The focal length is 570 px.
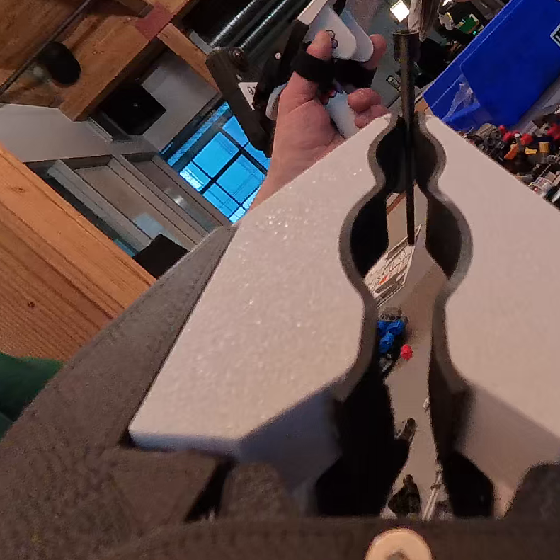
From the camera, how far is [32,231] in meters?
0.948

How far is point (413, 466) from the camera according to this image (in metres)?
0.313

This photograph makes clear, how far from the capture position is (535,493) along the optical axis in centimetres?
5.9

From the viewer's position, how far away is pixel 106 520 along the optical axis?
67mm

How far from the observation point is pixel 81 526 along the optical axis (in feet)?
0.219

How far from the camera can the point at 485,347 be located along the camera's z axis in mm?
73

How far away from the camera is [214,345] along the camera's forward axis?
0.080m
